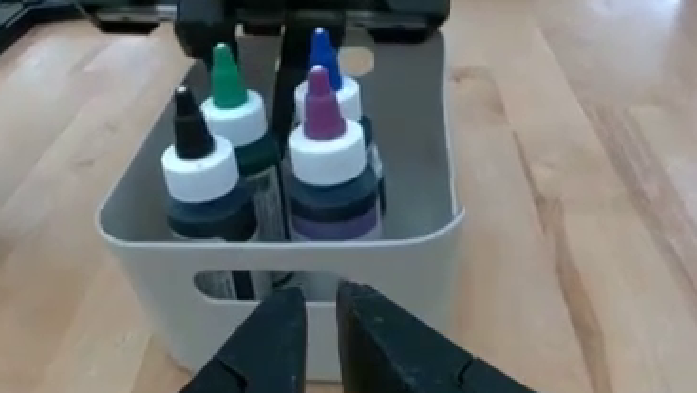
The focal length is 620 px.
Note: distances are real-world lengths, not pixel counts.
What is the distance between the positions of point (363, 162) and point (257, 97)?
59mm

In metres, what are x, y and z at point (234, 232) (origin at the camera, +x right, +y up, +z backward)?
(-0.044, -0.014, -0.234)

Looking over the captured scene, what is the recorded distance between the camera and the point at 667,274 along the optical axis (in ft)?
1.01

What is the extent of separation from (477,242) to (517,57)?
0.731 feet

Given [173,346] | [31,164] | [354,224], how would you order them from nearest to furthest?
1. [354,224]
2. [173,346]
3. [31,164]

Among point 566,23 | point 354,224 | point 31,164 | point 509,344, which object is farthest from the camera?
point 566,23

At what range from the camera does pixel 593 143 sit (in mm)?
398

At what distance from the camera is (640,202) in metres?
0.35

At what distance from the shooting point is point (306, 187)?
234 millimetres

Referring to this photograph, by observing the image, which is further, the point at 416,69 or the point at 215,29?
the point at 416,69

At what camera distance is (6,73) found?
0.58 m

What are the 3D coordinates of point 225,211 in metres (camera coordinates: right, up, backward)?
(-0.047, -0.006, -0.229)

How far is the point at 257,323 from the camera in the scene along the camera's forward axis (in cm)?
8.6

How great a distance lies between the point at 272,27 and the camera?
292 mm

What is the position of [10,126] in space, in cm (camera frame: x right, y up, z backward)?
(-28.6, 6.0, -48.5)

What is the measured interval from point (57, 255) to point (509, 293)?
9.81 inches

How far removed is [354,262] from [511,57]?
34.2cm

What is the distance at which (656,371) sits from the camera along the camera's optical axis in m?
0.27

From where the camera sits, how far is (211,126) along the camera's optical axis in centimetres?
24.9

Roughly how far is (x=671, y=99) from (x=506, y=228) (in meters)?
0.17

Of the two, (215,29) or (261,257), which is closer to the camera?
(261,257)

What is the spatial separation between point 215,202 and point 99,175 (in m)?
0.22

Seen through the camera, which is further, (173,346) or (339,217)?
(173,346)
